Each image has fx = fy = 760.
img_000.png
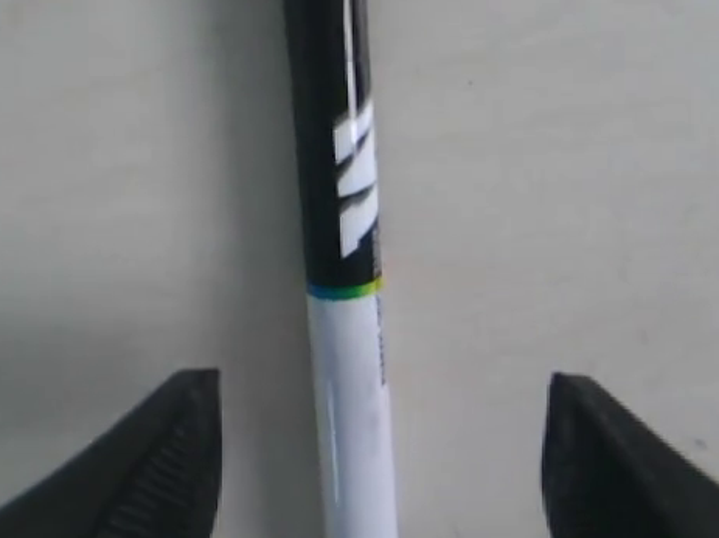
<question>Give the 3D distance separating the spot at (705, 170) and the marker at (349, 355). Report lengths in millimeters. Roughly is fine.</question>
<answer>Approximately 82 mm.</answer>
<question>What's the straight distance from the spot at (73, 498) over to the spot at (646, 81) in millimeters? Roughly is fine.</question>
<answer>It's about 124 mm.</answer>
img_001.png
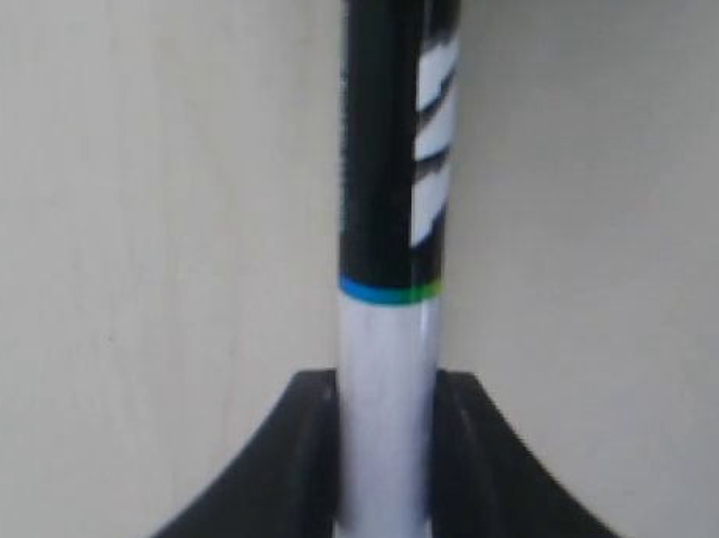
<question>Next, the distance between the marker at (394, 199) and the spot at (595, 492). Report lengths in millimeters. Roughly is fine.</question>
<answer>My estimate is 97 mm.</answer>
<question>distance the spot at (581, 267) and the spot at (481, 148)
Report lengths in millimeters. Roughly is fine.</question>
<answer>About 28 mm apart.</answer>
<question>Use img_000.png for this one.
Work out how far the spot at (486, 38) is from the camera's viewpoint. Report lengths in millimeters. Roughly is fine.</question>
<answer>It's roughly 144 mm from the lens.</answer>
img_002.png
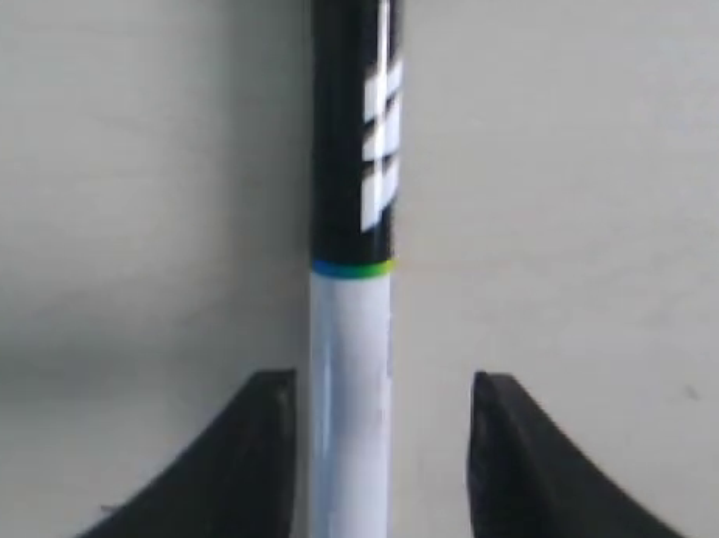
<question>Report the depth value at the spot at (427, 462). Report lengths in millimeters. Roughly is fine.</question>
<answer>Depth: 156 mm.</answer>
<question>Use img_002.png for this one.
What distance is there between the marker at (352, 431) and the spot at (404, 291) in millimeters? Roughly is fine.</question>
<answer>Roughly 27 mm.</answer>
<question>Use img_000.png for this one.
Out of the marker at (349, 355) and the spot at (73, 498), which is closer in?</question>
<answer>The closer one is the spot at (73, 498).</answer>
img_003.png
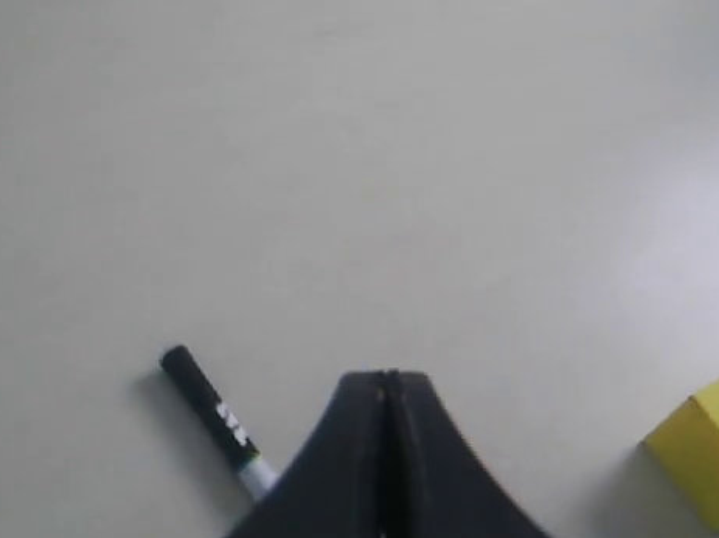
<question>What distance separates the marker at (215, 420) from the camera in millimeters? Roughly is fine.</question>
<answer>I'd say 411 mm.</answer>
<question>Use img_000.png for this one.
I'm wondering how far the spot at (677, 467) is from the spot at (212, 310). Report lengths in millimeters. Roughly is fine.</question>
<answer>Straight line: 98 mm.</answer>
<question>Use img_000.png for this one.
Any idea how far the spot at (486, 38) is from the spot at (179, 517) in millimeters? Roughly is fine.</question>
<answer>It's about 99 mm.</answer>
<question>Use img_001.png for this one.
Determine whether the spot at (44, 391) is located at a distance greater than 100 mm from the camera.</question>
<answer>Yes.</answer>
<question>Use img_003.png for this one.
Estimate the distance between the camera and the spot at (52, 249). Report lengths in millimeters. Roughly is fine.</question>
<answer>461 mm, roughly.</answer>
